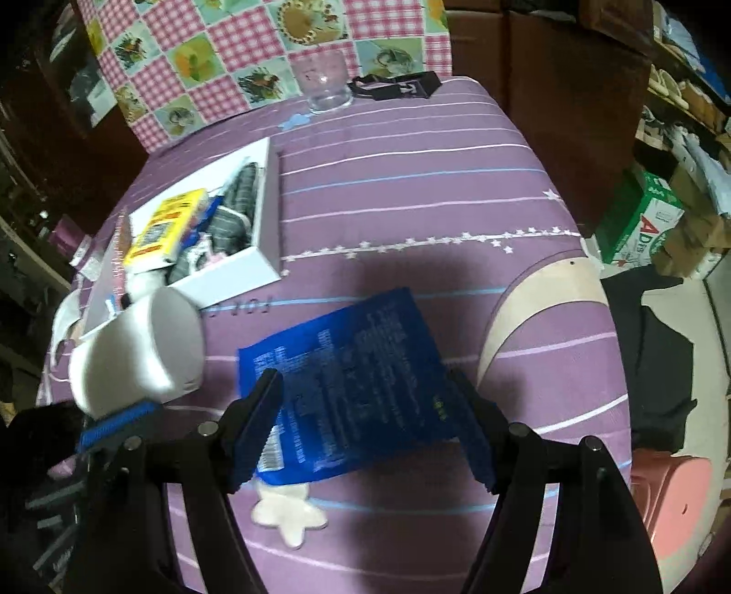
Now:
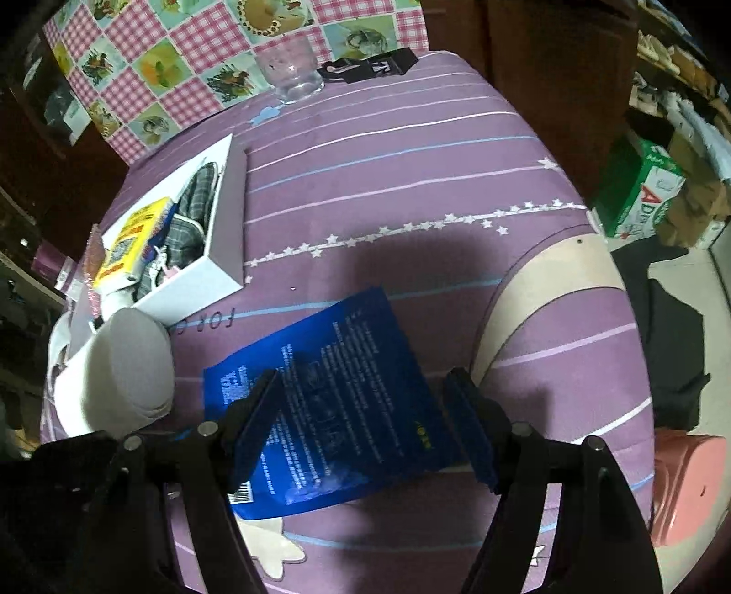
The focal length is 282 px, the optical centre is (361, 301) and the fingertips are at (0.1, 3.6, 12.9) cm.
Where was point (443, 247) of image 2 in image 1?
[459, 259]
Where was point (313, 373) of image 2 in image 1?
[348, 354]
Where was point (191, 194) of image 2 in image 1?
[237, 189]
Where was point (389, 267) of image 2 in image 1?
[413, 272]
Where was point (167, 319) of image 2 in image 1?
[201, 302]
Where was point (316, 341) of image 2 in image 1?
[351, 328]
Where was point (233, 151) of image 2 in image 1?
[271, 153]
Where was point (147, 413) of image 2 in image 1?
[177, 386]
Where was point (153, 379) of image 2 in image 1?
[186, 356]
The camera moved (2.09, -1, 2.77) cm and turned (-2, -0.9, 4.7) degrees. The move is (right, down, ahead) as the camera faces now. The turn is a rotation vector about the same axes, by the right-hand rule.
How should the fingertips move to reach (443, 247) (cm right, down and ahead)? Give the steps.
Same point in image 1: (459, 259)
Lens distortion: too large to triangulate
Depth ≈ 15.2 cm
Right of the camera ≈ 4.6 cm
Down from the camera ≈ -3.0 cm
From the fingertips = (right, down, depth) − fingertips = (4.6, -3.0, 15.2) − (0.1, 3.6, 12.9) = (4.5, -6.6, 2.3) cm
Between the fingers? no
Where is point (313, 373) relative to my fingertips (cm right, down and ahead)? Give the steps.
Same point in image 1: (348, 354)
Lens distortion: small
Without the rotation = (348, 354) rotated by (2, 0.9, -4.7) degrees = (356, 345)
Disparity in x = 356 − 313 = 43 px
Pixels from centre = 356 − 361 = -5 px
Depth = (focal length × move right − pixels from centre × move ahead) ÷ disparity = (282 × 2.09 − (-5) × 2.77) ÷ 43 = (589.38 − (-13.85)) ÷ 43 = 603.23 ÷ 43 = 14.0 cm
Right of the camera ≈ -2.5 cm
Down from the camera ≈ 3.7 cm
From the fingertips = (right, down, depth) − fingertips = (-2.5, 3.7, 14.0) − (0.1, 3.6, 12.9) = (-2.6, 0.1, 1.1) cm
Between the fingers? maybe
